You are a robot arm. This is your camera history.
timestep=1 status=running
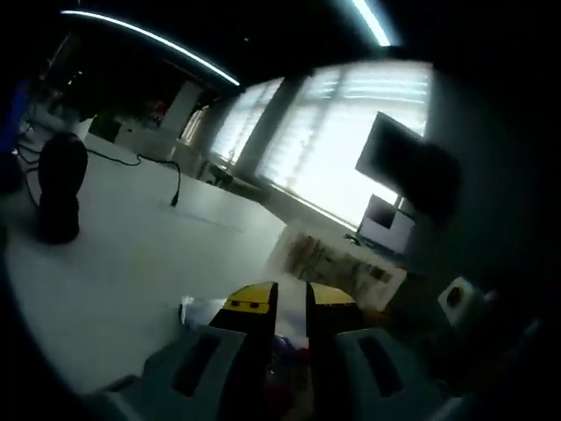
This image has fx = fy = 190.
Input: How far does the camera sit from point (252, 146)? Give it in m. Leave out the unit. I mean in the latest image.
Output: 2.68
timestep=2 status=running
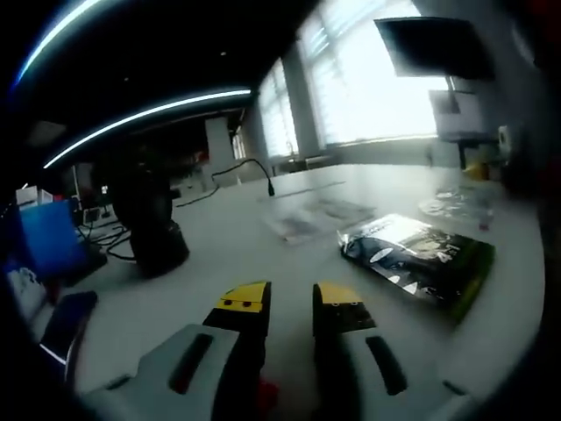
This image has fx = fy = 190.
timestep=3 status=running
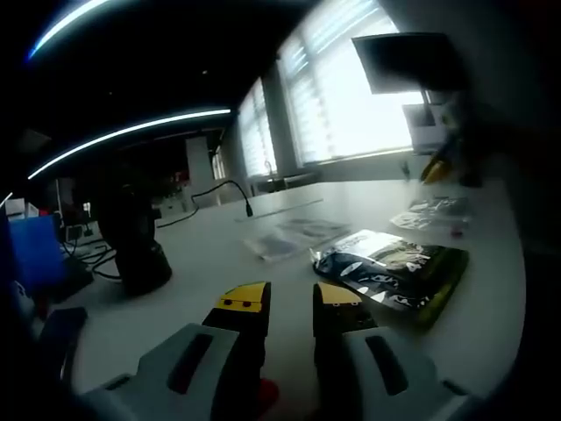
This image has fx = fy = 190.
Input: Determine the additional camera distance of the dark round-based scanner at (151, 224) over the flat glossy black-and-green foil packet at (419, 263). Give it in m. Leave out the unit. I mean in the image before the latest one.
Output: 0.06
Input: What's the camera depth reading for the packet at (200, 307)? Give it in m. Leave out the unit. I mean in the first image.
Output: 0.20
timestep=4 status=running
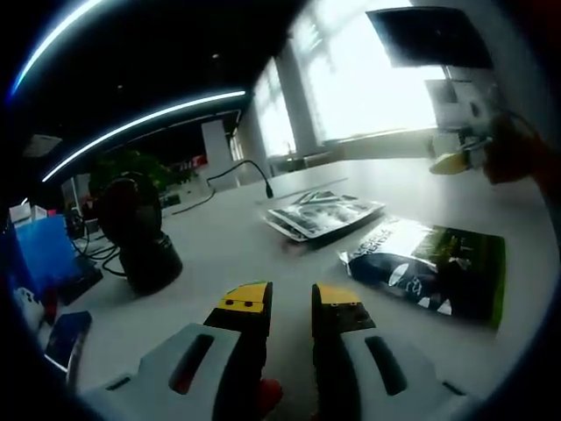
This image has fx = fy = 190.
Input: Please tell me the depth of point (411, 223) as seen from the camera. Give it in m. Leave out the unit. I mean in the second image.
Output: 0.19
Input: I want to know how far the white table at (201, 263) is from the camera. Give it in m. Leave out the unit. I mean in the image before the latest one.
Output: 0.26
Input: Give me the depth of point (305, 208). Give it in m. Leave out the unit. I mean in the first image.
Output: 1.73
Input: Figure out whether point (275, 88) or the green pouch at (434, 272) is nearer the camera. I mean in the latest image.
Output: green pouch at (434, 272)
